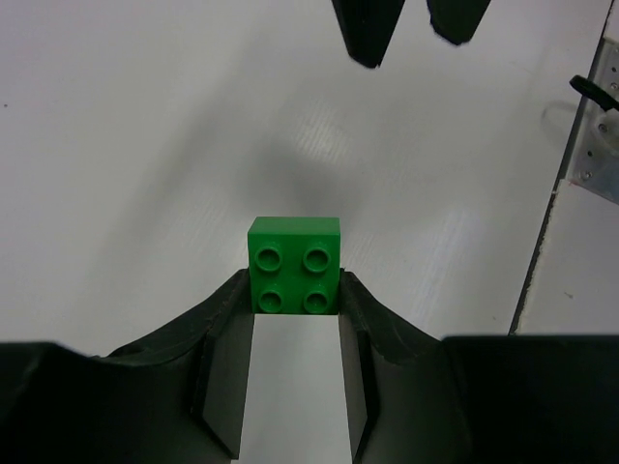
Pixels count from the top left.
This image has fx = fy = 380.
Query: Tell me how far into the scene the spot at (199, 293) sits, measured from the camera.
a) 94 inches
b) 26 inches
c) 49 inches
d) 14 inches
Result: d)
Query: Can you tell how far the four-stud green lego @ (296, 265) is from the camera?
a) 5 inches
b) 2 inches
Result: a)
Query: What's the camera's distance to the spot at (14, 326)?
a) 13 inches
b) 19 inches
Result: a)
